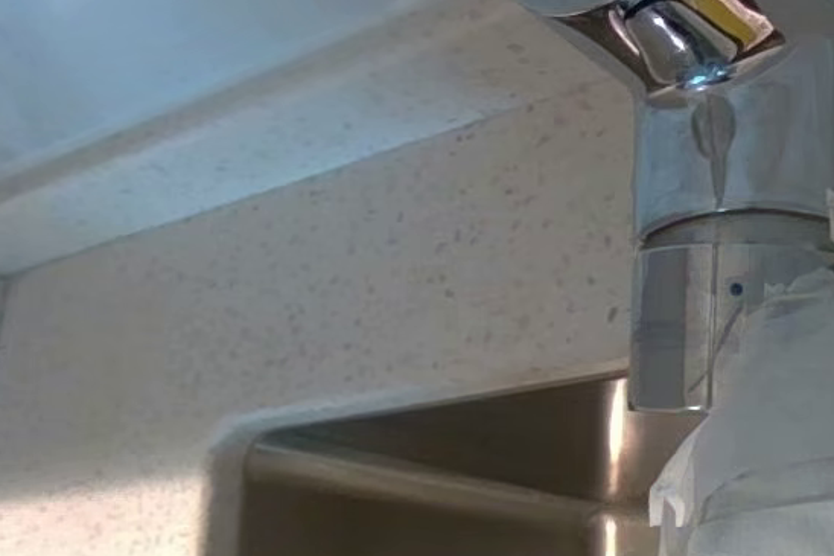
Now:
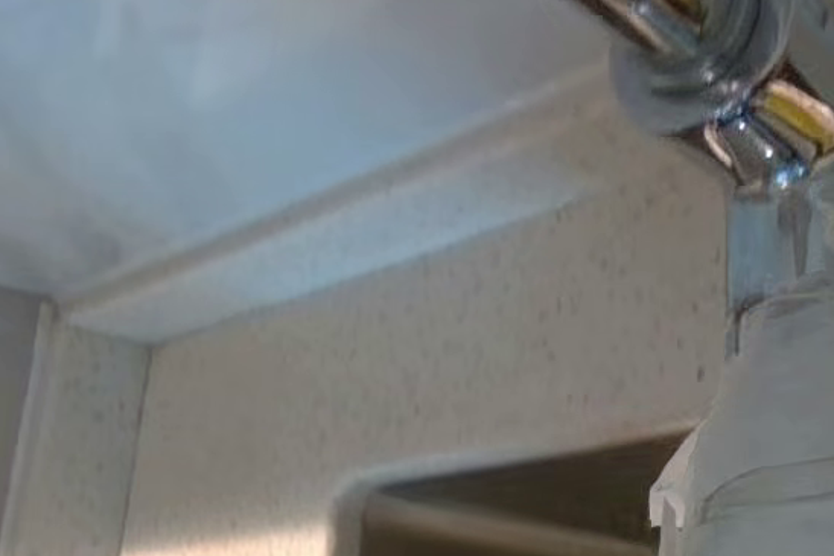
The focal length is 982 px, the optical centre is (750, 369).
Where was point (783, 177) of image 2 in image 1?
[699, 79]
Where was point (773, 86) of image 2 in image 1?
out of view
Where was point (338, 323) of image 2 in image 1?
[215, 253]
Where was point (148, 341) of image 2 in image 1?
[2, 271]
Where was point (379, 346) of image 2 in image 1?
[260, 278]
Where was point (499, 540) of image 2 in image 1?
[400, 491]
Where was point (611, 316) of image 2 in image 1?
[515, 247]
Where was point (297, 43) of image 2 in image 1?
out of view
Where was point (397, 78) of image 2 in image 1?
out of view
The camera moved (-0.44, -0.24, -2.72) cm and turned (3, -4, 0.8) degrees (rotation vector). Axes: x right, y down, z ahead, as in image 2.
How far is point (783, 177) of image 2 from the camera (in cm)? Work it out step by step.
Match in image 1: (699, 79)
Lens distortion: small
Without the rotation = (699, 79) rotated by (-3, 4, -0.8) degrees = (764, 135)
Disparity in y = 135 - 177 = -42 px
Pixels from centre = 135 - 369 = -234 px
Depth = (focal length * move down - pixels from centre * move ahead) / disparity = (982 * (-0.24) - (-234) * (-2.72)) / (-42) = (-235.68 - 636.48) / (-42) = -872.16 / (-42) = 20.8 cm
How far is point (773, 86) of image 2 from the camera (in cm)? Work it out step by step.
Match in image 1: out of view, so can't triangulate
Depth by eye: about 19.3 cm
